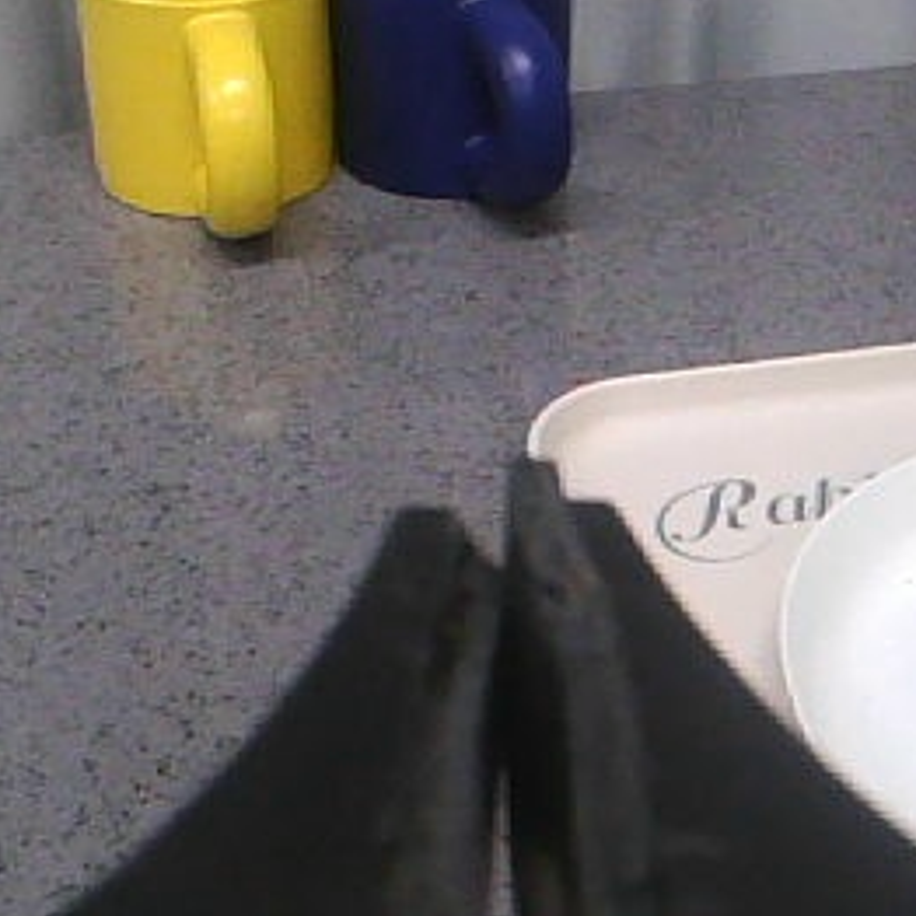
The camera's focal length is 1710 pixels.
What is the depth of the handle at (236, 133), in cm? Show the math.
Physical span ≈ 7.5 cm
Endpoints: (223, 11), (247, 237)
Apparent span = √((247 − 223)² + (237 − 11)²) = 227 px
Distance = focal length × physical span / apparent span = 1710 × 7.5 / 227 = 56.5 cm
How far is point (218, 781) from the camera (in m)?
0.082
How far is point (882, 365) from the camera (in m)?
0.495
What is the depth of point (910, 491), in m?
0.424
